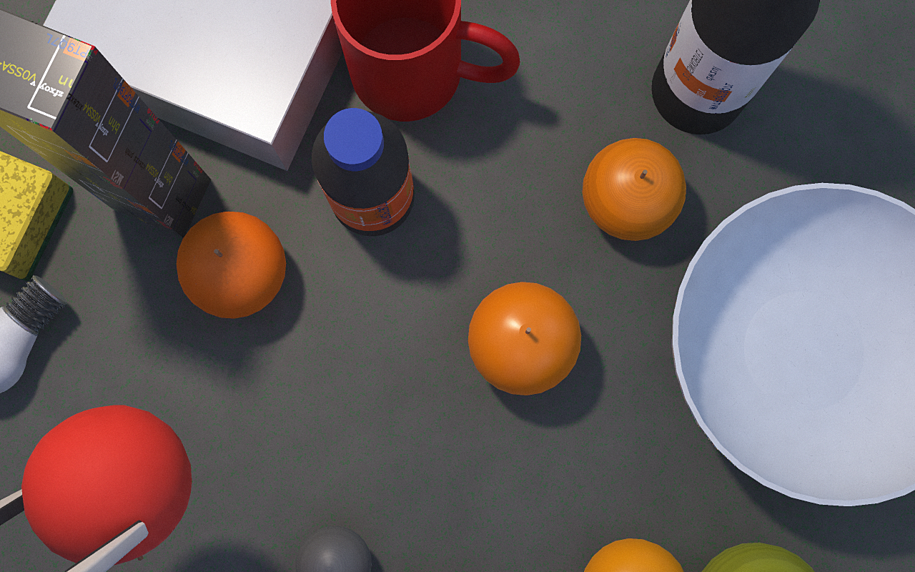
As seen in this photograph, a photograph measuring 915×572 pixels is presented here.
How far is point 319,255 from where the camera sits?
640 mm

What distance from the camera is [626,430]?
0.621m

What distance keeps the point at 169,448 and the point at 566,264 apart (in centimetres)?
27.6

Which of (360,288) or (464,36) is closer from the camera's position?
(464,36)

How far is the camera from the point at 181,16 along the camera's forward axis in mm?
608

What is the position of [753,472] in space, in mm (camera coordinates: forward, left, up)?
(561, -161, -101)

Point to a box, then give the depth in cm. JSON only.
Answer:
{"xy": [94, 126], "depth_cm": 46.9}

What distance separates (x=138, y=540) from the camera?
0.443m

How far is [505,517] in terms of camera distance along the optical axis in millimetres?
613

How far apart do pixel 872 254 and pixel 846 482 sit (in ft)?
0.450

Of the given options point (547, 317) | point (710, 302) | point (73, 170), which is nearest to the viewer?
point (73, 170)

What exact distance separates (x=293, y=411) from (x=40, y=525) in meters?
0.196

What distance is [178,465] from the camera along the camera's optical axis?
1.535ft

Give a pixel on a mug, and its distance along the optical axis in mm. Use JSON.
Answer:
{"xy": [422, 70], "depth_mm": 577}

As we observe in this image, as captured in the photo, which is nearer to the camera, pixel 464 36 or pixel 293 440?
pixel 464 36

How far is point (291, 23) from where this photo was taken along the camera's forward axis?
607 millimetres

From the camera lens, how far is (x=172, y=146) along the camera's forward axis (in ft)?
1.859

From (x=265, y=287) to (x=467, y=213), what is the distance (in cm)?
13.5

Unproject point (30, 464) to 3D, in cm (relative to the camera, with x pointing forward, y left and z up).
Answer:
(45.7, 18.9, -7.9)
